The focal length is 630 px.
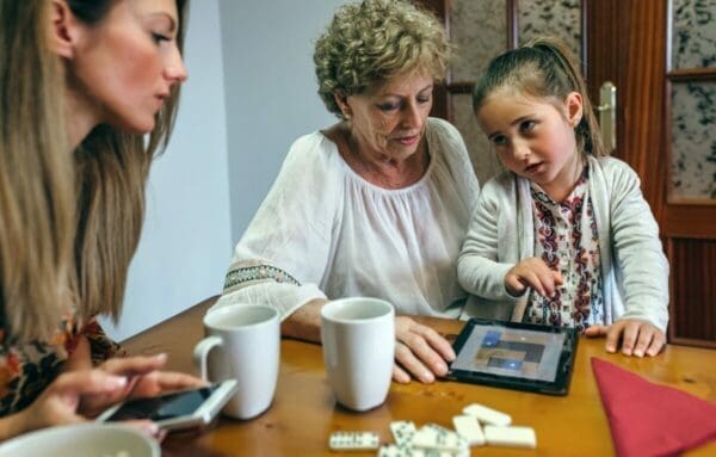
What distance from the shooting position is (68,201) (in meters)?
0.76

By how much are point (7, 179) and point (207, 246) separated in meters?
2.32

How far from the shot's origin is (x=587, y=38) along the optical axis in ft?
7.52

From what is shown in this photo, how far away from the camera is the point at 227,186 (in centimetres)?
315

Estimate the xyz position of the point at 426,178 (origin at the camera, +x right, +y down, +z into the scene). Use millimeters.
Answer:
(159, -116, 1470)

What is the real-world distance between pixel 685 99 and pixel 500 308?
140 centimetres

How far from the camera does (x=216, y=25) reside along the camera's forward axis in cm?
299

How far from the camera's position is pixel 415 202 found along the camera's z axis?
4.69 feet

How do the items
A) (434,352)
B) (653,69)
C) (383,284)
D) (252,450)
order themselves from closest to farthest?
(252,450), (434,352), (383,284), (653,69)

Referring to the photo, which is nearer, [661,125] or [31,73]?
[31,73]

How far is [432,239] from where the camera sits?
1.42 meters

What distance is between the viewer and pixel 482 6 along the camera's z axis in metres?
2.40

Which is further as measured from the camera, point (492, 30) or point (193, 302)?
point (193, 302)

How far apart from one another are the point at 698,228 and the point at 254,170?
1.93 meters

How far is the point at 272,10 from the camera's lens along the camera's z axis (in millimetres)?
2910

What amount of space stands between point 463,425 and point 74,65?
63 cm

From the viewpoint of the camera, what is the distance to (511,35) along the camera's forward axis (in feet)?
7.80

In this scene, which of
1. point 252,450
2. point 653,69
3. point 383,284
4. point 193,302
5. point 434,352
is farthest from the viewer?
point 193,302

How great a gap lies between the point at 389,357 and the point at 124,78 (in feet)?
1.58

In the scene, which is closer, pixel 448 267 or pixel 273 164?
pixel 448 267

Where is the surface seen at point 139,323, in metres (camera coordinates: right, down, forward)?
(-0.89, 0.39, 2.59)

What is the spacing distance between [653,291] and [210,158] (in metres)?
2.28

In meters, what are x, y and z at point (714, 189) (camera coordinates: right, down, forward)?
(1.27, -0.14, 2.26)
